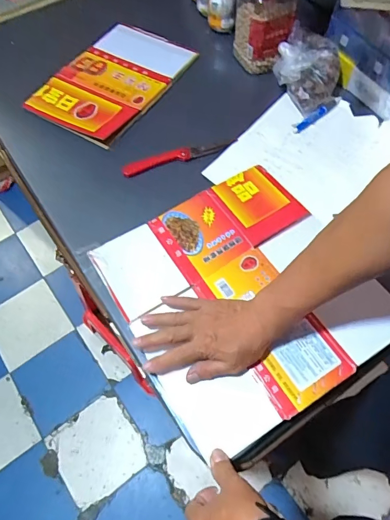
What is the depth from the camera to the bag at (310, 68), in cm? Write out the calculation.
Edges: (334, 43), (293, 103)
True size parallel to the image plane ≈ 13.5 cm
Size in pixels = √((334 − 293)² + (103 − 43)²) = 73 px
Focal length ≈ 390 px
Distance from the camera = focal length × true size ÷ size in pixels = 390 × 13.5 ÷ 73 = 72.1 cm
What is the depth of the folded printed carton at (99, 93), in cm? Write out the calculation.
Edges: (24, 106), (197, 53)
True size parallel to the image plane ≈ 36.9 cm
Size in pixels = √((197 − 24)² + (106 − 53)²) = 181 px
Distance from the camera = focal length × true size ÷ size in pixels = 390 × 36.9 ÷ 181 = 79.5 cm
